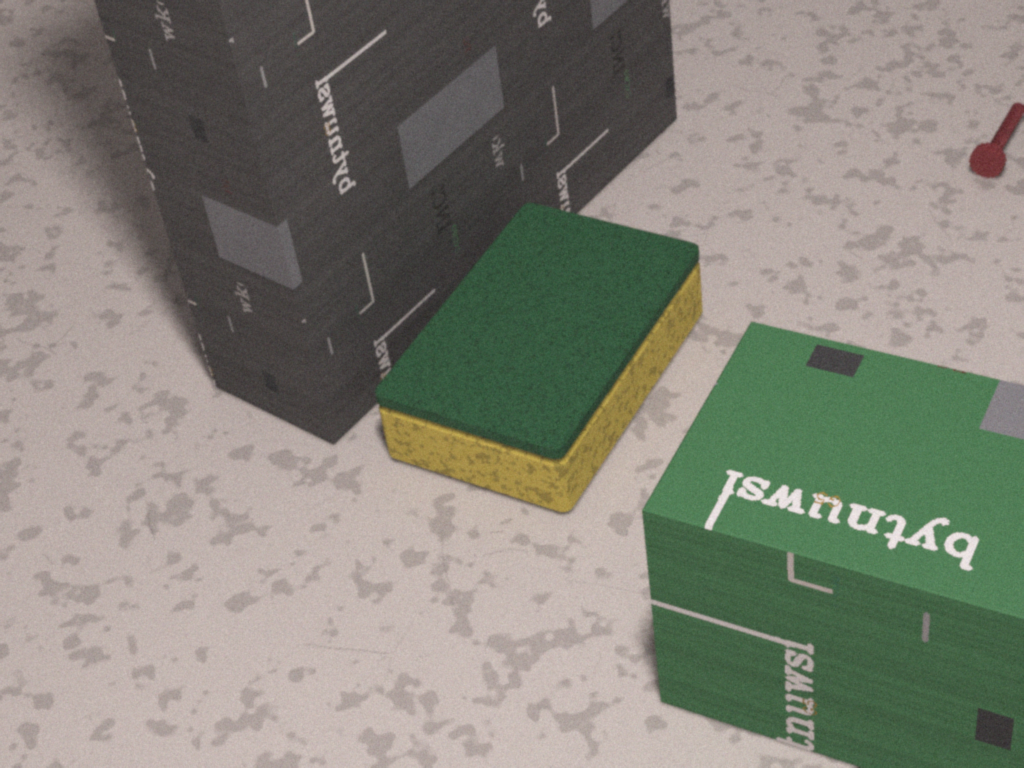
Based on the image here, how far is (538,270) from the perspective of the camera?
22.89 inches

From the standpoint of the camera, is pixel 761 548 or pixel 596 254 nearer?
pixel 761 548

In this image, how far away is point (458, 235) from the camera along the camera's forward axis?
59.1cm

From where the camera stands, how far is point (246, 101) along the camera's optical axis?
48.8 centimetres

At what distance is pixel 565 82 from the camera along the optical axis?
2.001 ft

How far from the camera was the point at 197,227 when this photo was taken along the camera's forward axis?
1.786ft

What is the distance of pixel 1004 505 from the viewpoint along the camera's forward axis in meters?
0.43

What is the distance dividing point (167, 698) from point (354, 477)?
3.65 inches

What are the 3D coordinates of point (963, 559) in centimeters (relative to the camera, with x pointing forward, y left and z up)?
(41.6, -10.2, -4.0)

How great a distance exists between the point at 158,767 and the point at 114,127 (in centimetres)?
30.8

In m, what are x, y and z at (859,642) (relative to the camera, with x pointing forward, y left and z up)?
(0.435, -0.082, -0.061)

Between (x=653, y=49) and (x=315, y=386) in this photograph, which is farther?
(x=653, y=49)

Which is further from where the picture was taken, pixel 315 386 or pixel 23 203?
pixel 23 203

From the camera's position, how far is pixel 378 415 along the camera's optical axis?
0.58 meters

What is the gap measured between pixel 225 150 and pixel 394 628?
5.58 inches

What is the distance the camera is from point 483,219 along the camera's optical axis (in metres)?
0.60

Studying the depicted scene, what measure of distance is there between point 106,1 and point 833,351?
0.22 metres

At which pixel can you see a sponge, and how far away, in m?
[542,355], 0.553 m
